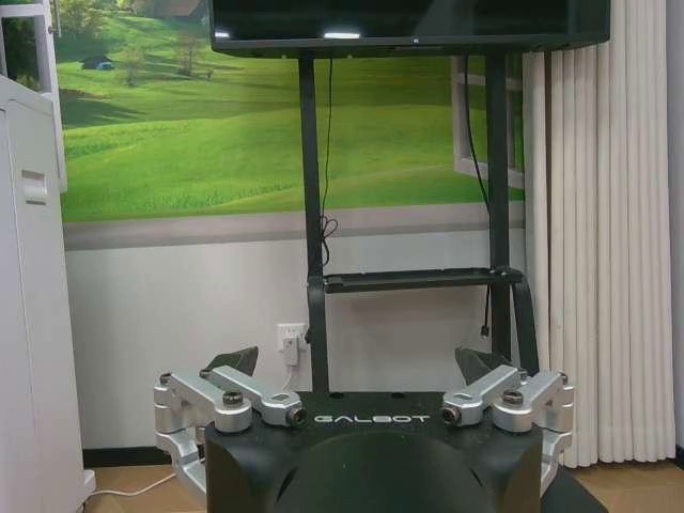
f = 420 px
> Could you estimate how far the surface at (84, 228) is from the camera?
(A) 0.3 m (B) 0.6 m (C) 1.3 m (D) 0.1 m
C
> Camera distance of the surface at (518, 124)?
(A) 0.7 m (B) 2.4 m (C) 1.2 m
C
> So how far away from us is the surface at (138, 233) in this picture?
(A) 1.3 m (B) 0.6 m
A
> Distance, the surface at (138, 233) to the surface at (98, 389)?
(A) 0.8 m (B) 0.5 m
B
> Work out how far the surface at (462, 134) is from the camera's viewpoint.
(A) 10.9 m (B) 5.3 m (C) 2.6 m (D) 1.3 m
D
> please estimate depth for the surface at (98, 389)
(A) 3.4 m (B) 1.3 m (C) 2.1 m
B
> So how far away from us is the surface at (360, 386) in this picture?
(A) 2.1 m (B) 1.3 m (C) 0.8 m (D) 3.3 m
B
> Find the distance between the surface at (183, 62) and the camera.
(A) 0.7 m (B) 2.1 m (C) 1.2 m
C
